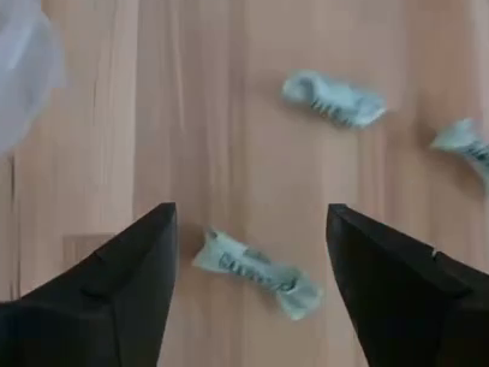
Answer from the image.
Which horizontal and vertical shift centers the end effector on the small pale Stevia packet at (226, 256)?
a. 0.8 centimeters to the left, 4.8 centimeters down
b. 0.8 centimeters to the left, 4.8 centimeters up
a.
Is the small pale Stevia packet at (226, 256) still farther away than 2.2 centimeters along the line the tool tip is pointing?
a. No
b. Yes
b.
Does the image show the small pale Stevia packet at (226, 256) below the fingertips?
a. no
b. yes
b.
